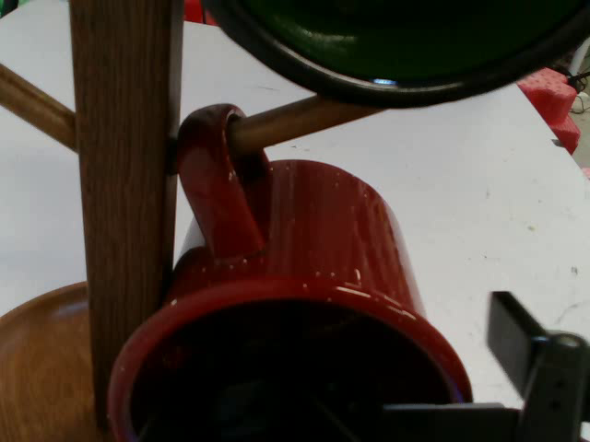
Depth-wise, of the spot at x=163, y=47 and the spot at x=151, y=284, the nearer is the spot at x=163, y=47.
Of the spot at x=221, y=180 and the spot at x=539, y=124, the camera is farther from the spot at x=539, y=124.
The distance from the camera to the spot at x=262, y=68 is 24.0 inches.
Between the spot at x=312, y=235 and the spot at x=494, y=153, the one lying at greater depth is the spot at x=494, y=153.
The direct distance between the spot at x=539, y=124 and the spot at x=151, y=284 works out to 21.1 inches.
